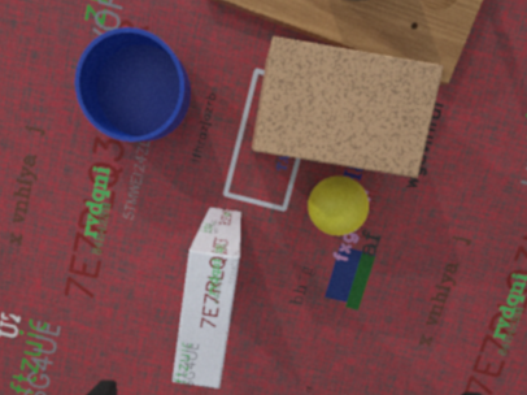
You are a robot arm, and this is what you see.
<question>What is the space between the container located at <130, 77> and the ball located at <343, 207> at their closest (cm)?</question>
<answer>10.0</answer>
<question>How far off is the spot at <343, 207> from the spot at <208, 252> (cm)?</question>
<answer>12.2</answer>
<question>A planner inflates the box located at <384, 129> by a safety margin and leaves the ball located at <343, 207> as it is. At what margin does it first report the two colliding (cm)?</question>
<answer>0.8</answer>
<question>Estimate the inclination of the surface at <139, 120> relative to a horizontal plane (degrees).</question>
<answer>0</answer>
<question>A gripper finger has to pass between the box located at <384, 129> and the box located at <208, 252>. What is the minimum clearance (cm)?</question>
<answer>4.5</answer>
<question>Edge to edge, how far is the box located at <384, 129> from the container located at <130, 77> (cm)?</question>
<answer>4.7</answer>
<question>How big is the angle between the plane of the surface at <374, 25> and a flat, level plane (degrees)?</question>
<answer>0</answer>
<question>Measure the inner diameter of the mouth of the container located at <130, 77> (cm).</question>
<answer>6.1</answer>
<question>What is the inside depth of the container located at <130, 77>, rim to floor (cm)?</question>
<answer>3.6</answer>
